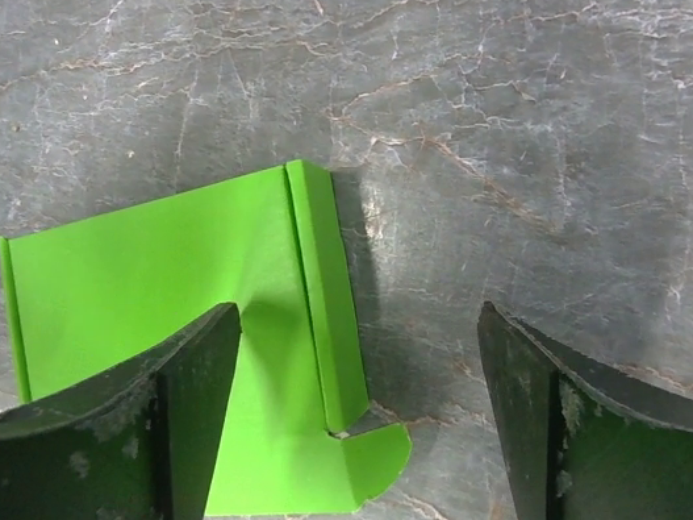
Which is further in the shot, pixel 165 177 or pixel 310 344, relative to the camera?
pixel 165 177

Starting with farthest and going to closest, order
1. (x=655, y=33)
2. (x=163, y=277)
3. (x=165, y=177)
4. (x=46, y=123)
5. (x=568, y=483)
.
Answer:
(x=46, y=123) > (x=165, y=177) > (x=163, y=277) > (x=655, y=33) > (x=568, y=483)

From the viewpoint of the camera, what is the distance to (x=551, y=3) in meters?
0.15

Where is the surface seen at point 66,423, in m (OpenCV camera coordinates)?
(-0.037, 0.022, 0.069)

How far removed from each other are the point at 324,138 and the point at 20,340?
0.435 feet

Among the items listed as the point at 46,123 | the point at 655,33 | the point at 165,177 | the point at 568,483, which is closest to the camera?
the point at 568,483

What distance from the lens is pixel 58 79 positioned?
0.22m

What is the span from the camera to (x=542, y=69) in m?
0.15

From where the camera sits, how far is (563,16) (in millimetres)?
147

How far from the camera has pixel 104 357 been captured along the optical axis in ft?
0.58

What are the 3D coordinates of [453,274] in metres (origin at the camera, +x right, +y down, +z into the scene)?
(0.034, 0.005, 0.161)

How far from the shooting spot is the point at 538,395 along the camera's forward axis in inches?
3.95

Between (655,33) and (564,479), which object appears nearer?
(564,479)

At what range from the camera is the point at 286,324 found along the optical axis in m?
0.15

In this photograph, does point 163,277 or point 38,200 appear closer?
point 163,277

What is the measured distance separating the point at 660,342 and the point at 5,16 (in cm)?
28.4

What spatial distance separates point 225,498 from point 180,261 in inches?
2.95

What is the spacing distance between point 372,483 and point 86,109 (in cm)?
18.1

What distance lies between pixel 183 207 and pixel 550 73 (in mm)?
119

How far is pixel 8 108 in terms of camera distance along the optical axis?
227 millimetres

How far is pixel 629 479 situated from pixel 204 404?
0.287 feet

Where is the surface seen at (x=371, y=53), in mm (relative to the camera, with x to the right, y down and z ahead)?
(8, -68, 168)

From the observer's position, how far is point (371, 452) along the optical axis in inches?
6.12
